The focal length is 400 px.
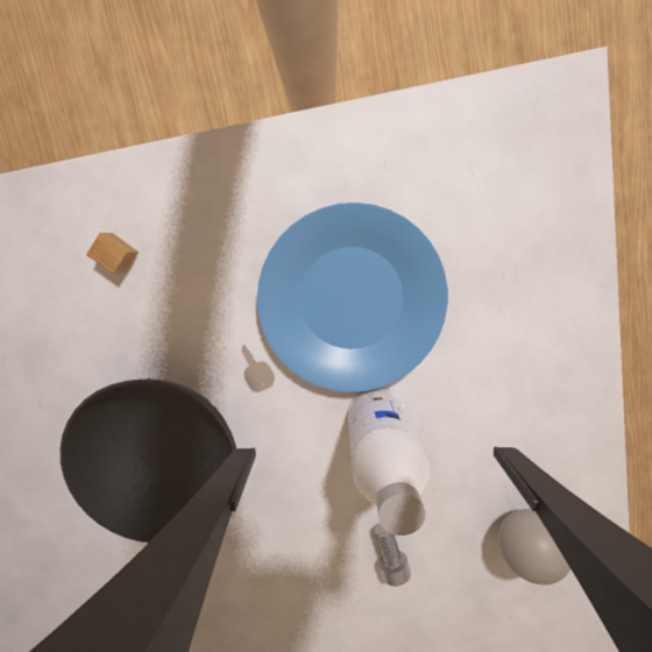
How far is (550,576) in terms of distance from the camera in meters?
0.371

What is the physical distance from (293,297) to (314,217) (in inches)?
3.04

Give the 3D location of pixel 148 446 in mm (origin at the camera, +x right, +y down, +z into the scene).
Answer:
(-185, 126, 420)

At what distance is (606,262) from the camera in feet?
1.243

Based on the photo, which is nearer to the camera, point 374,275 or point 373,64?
point 374,275

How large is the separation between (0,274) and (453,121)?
44.9 centimetres

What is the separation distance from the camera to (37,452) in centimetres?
42.8

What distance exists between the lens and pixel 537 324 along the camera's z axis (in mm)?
392

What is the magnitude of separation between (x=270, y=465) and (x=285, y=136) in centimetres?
32.4

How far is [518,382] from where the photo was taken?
0.404 meters

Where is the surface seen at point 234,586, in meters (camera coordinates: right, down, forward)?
(-0.104, 0.295, 0.457)

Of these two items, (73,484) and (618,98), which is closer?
(73,484)

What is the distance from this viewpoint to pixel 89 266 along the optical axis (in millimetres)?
388

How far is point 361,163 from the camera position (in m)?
0.365

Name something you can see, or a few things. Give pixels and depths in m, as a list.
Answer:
- ball (531, 548): 0.375 m
- bolt (391, 559): 0.418 m
- bowl (141, 453): 0.421 m
- block (112, 253): 0.362 m
- plate (352, 297): 0.385 m
- key (257, 371): 0.403 m

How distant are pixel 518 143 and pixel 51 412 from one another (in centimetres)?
52.5

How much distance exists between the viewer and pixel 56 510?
442 millimetres

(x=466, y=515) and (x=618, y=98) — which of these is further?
(x=618, y=98)
